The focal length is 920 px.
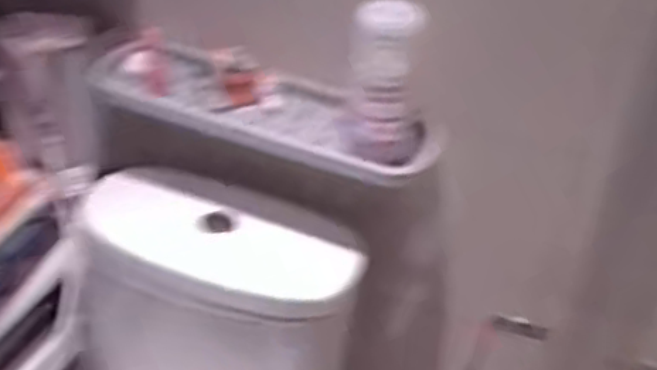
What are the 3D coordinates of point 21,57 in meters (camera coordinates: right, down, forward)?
(-0.381, -0.158, 1.158)

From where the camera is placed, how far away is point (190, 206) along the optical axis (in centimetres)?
113.1

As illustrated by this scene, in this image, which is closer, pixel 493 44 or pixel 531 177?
pixel 493 44

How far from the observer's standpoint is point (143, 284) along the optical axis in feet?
3.681

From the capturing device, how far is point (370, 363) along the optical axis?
62.89 inches

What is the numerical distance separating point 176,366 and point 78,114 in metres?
0.382

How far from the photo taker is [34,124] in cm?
120.2

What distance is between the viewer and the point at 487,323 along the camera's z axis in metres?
1.175

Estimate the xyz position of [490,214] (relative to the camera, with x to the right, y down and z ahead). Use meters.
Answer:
(0.266, 0.049, 1.499)

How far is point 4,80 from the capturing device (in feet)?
3.975

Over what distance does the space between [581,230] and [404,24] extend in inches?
15.73

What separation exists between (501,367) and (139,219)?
51.3 cm

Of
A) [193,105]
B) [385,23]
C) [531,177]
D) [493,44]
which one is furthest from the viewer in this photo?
[531,177]

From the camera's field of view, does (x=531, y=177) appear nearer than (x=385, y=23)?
No

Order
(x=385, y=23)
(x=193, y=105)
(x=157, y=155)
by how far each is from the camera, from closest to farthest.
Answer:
(x=385, y=23) < (x=193, y=105) < (x=157, y=155)

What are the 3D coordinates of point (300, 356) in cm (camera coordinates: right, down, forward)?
(-3.5, 21.9, 116.7)

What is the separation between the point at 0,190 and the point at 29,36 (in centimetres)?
22.8

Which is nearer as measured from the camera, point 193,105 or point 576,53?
point 193,105

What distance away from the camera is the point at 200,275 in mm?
1076

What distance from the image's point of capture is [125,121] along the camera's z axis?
1127 mm

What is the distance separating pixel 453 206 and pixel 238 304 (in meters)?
0.517

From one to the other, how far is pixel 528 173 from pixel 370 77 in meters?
0.571

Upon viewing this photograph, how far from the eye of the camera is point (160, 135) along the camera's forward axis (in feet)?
3.717
